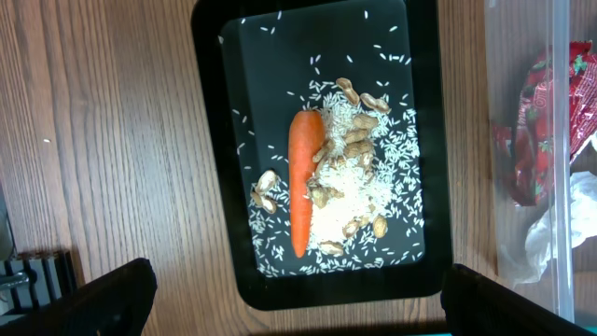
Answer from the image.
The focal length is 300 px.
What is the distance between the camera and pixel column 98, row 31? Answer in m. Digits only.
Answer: 0.278
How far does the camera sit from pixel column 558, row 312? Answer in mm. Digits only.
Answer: 202
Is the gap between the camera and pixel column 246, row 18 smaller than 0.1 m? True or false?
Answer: false
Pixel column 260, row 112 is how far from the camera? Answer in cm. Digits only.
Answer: 28.0
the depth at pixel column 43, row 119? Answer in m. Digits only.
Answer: 0.294
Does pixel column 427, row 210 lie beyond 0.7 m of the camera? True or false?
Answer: false
